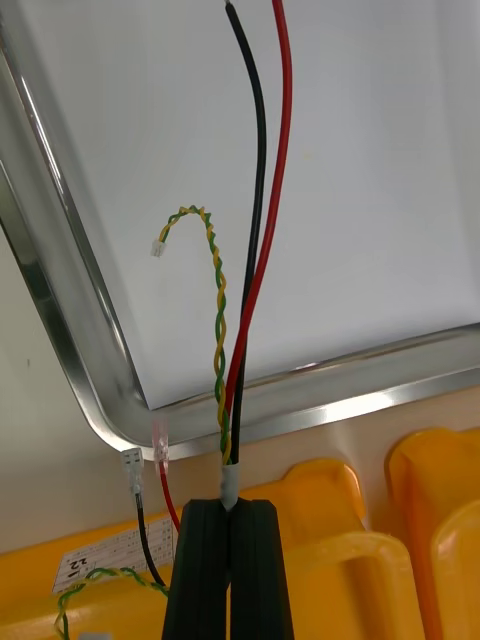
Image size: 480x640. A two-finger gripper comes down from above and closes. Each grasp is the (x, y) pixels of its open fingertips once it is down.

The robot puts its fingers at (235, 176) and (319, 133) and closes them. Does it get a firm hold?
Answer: Yes

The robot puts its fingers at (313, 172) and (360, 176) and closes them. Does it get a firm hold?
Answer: No

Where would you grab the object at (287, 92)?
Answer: [[254, 146], [303, 150]]

